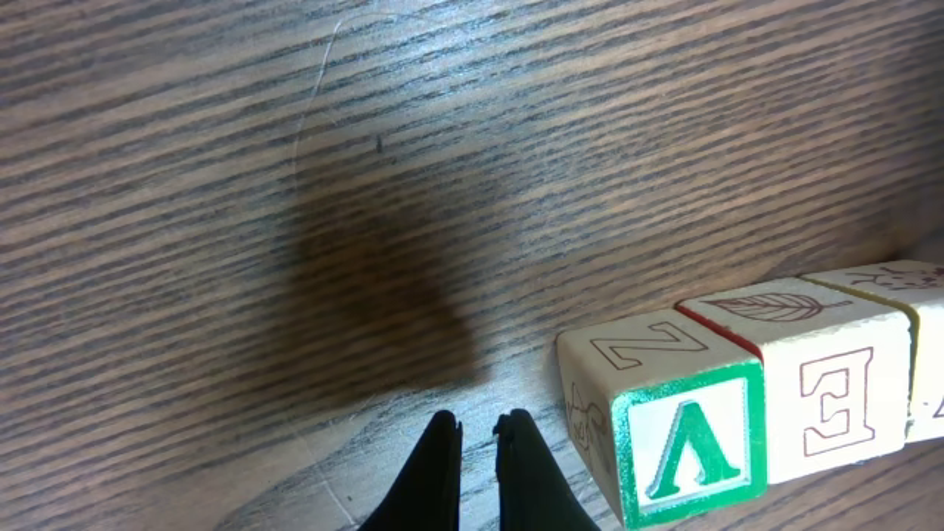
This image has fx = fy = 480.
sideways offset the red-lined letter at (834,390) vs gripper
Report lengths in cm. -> right by 6.8
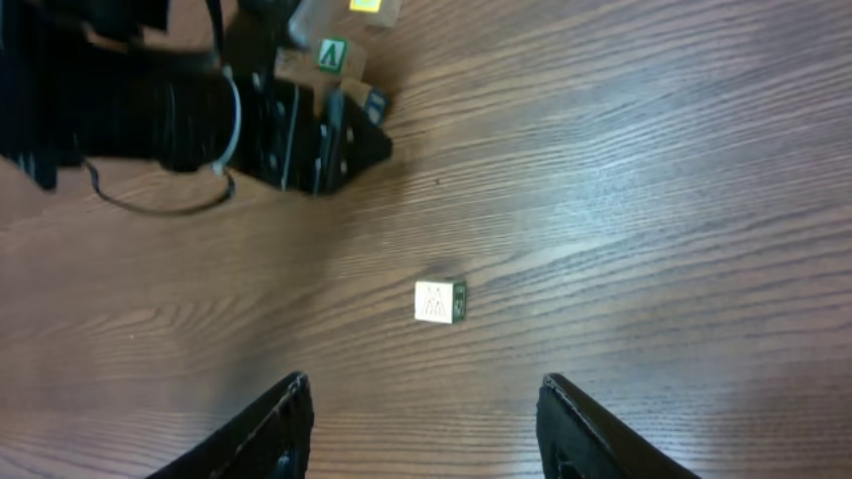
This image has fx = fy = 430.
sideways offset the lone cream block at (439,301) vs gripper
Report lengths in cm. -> right by 1.2
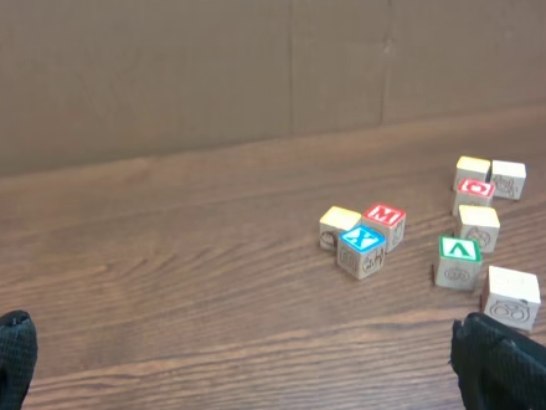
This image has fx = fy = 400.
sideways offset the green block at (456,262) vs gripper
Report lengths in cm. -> right by 16.9
